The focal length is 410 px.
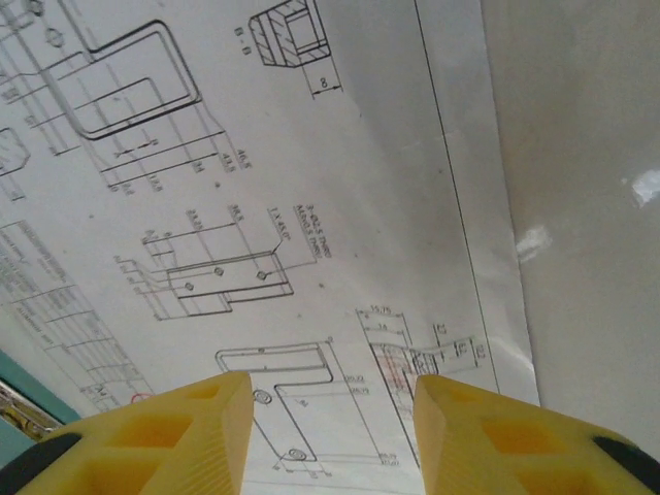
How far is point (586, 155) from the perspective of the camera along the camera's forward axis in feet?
0.281

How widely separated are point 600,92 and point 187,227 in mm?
114

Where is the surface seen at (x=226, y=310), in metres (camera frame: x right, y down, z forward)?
(-0.037, 0.023, 0.148)

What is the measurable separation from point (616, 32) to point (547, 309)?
67 mm

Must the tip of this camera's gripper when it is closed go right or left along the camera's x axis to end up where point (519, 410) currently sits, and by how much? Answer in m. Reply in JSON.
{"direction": "right", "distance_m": 0.033}

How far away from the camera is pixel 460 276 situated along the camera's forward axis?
11.2 cm

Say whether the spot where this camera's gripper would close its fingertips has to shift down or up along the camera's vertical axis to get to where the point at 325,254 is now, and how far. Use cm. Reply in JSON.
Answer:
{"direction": "up", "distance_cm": 3.2}

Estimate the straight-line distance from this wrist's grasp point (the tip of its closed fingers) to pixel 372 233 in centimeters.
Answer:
4.3

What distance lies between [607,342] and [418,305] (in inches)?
2.03

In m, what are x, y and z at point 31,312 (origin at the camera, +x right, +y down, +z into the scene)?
(-0.142, 0.031, 0.192)

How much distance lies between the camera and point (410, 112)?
3.59 inches

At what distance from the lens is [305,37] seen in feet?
0.290

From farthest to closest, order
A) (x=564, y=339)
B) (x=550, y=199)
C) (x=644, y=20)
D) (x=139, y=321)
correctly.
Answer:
(x=139, y=321), (x=564, y=339), (x=550, y=199), (x=644, y=20)

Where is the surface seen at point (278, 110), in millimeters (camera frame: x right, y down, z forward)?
(-12, -34, 100)

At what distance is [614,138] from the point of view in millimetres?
82

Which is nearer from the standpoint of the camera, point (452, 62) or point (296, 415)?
point (452, 62)

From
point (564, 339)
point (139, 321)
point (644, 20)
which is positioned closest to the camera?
point (644, 20)

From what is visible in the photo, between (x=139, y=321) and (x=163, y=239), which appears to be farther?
(x=139, y=321)

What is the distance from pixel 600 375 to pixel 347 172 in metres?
0.094

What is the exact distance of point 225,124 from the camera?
0.348 ft

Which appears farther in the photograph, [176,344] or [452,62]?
[176,344]

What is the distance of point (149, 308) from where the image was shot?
0.162 metres

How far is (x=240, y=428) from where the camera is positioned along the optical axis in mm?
84

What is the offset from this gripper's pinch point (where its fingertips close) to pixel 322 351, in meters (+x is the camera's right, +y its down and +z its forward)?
(-0.003, 0.003, 0.051)

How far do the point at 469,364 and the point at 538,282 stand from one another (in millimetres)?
38

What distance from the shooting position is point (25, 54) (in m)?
0.111

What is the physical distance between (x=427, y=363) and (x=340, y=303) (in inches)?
1.41
